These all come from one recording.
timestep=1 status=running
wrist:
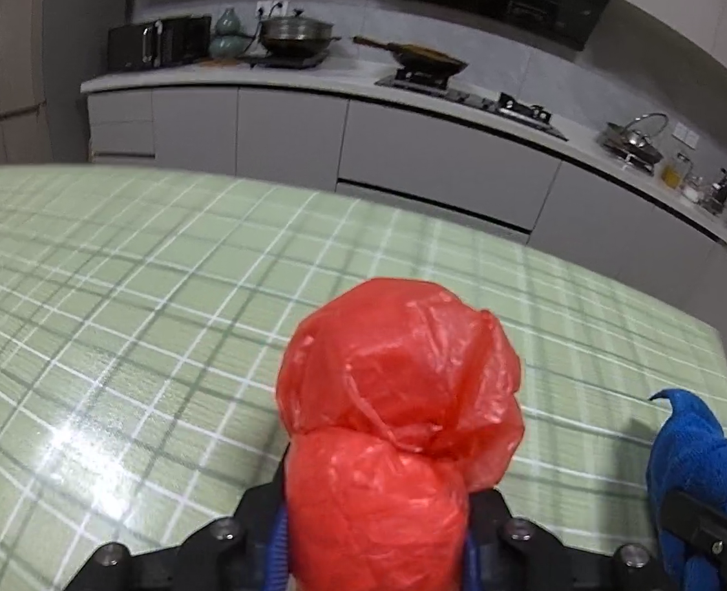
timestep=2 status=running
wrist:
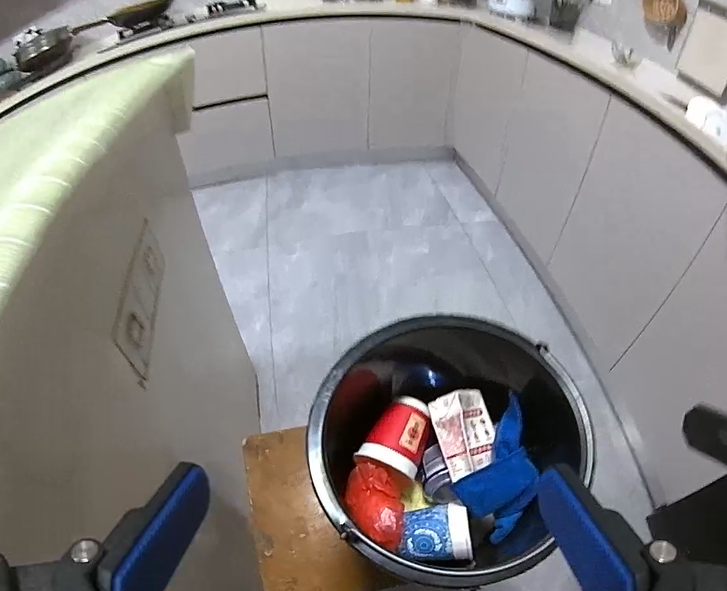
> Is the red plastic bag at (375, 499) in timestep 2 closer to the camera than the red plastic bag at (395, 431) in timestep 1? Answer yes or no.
No.
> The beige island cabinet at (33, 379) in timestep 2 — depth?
15.3 centimetres.
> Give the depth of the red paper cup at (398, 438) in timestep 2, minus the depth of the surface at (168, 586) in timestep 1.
30.6 centimetres.
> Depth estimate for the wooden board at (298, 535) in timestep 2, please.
42.4 centimetres.
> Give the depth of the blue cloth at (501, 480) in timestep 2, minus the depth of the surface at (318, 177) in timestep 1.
-115.7 centimetres.
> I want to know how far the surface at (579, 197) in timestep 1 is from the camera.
126.3 centimetres.
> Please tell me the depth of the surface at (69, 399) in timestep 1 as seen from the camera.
14.8 centimetres.
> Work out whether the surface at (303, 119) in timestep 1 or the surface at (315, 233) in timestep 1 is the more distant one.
The surface at (303, 119) in timestep 1.
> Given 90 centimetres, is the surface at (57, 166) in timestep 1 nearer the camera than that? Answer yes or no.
Yes.
